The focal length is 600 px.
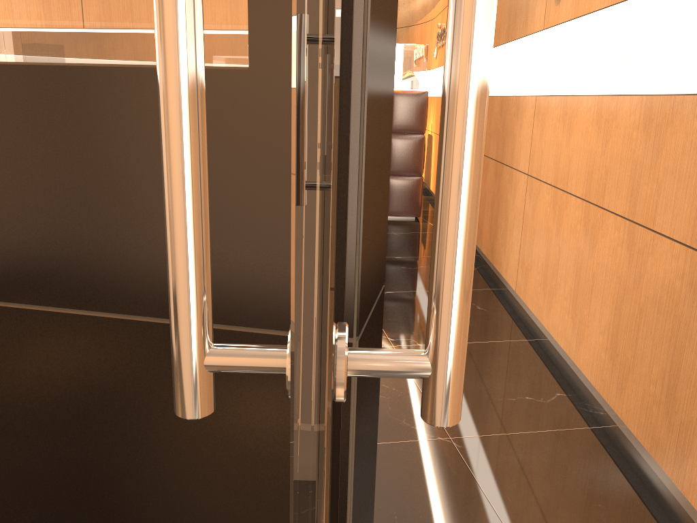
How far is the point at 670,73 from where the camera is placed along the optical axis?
7.49 ft

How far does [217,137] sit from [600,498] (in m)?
1.94

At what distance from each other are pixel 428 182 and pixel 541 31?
5.46 metres

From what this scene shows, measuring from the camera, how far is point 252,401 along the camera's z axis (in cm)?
129

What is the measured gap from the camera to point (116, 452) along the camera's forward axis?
140 cm

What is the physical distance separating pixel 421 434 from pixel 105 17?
2064 millimetres

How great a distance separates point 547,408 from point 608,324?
50 cm

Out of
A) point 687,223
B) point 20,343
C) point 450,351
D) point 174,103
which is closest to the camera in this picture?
point 174,103

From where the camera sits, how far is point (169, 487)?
1396mm

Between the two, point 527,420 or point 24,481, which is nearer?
point 24,481

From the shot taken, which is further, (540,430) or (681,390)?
(540,430)

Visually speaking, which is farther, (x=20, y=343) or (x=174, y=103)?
(x=20, y=343)

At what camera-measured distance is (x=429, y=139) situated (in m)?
9.33

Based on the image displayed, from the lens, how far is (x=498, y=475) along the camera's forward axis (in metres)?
2.35

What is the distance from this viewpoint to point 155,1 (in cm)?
30

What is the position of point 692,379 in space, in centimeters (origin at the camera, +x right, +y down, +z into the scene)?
(118, 40, 207)

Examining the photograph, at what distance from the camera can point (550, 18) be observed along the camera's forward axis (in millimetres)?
3703

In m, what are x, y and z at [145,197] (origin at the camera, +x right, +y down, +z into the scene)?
(-0.41, -0.13, 1.22)

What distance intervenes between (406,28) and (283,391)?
10.1m

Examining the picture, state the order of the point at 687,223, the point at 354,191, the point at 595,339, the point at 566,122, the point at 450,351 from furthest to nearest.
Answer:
the point at 566,122 > the point at 595,339 > the point at 687,223 > the point at 354,191 > the point at 450,351

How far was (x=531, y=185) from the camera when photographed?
399cm

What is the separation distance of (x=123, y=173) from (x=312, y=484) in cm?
105

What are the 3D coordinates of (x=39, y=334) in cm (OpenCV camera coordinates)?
(-69, 16, 136)
